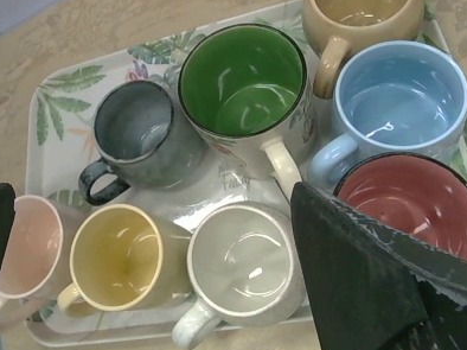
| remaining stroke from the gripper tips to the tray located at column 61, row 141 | 26 centimetres. |
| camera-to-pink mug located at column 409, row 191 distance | 32 centimetres. |
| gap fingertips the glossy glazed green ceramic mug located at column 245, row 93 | 31 centimetres. |
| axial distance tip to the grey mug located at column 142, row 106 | 23 centimetres. |
